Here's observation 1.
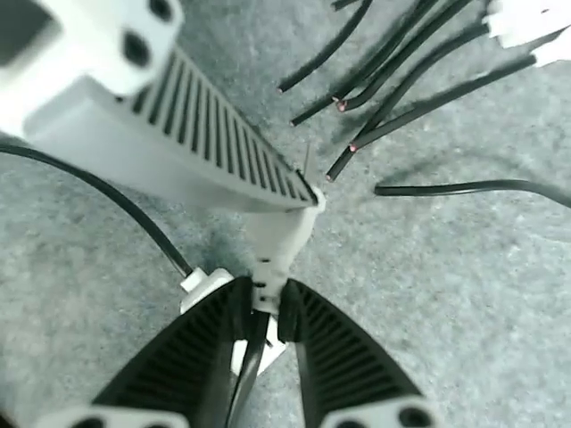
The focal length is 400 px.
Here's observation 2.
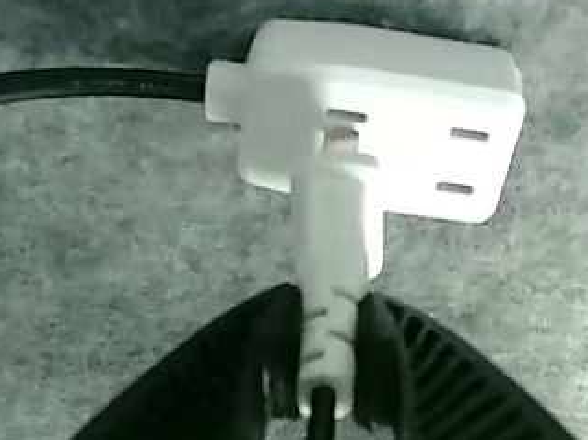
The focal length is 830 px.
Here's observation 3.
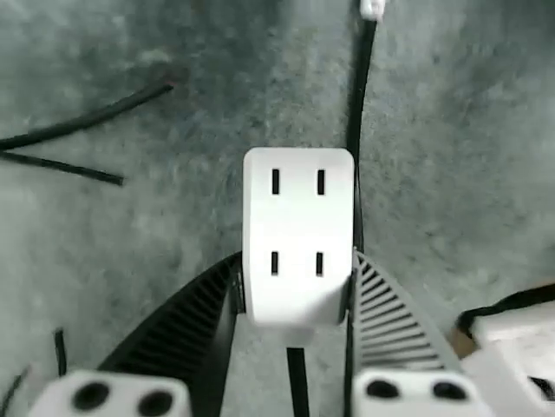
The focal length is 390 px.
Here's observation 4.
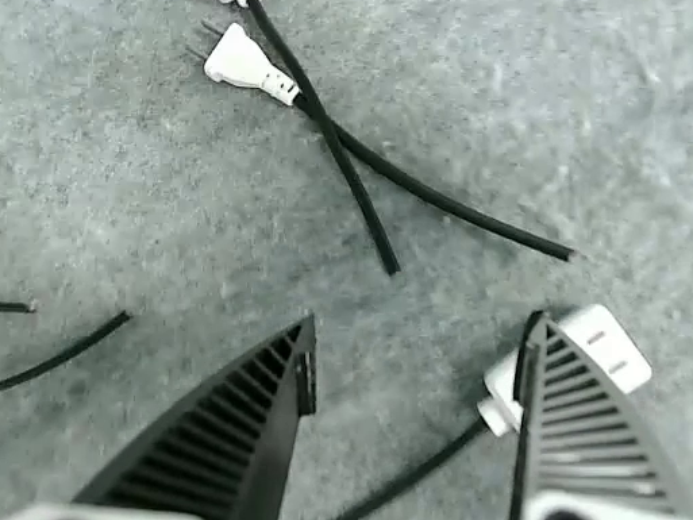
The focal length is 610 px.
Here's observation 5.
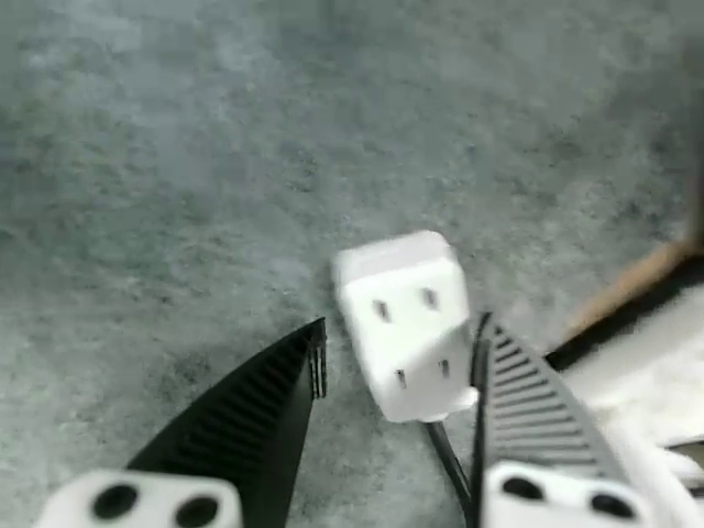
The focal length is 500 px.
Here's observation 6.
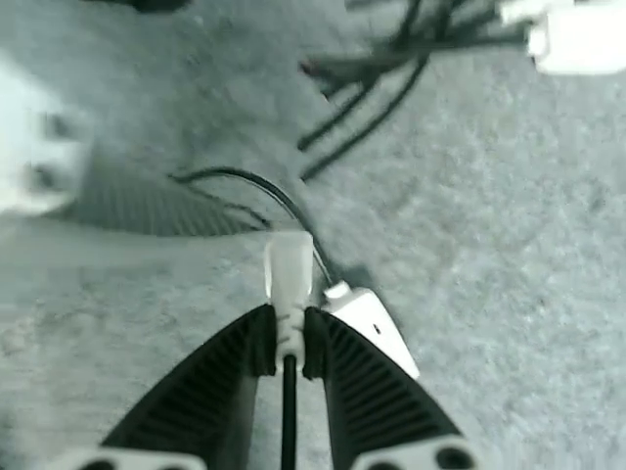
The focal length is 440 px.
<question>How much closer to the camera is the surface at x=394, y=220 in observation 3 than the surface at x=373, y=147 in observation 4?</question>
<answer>4.6 centimeters</answer>
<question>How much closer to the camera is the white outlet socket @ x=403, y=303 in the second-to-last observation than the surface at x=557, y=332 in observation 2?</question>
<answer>6.8 centimeters</answer>
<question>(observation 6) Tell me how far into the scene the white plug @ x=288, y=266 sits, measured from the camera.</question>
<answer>13.0 centimeters</answer>
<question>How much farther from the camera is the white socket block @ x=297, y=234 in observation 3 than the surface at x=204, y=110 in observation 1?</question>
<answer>2.8 centimeters</answer>
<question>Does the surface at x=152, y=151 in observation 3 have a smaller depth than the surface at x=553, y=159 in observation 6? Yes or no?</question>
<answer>Yes</answer>
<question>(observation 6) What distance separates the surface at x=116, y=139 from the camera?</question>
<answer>21.2 centimeters</answer>
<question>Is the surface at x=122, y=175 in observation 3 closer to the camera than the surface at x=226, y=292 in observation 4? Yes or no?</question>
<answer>Yes</answer>
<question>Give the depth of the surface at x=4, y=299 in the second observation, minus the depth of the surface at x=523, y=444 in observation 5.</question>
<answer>9.7 centimeters</answer>
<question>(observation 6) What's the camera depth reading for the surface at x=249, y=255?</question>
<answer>21.8 centimeters</answer>
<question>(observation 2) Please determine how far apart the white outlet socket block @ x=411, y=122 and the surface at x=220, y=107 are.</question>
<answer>3.3 centimeters</answer>
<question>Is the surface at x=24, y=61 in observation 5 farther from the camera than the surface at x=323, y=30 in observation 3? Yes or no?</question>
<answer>No</answer>
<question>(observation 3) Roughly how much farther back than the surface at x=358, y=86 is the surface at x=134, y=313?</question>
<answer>5.1 centimeters</answer>
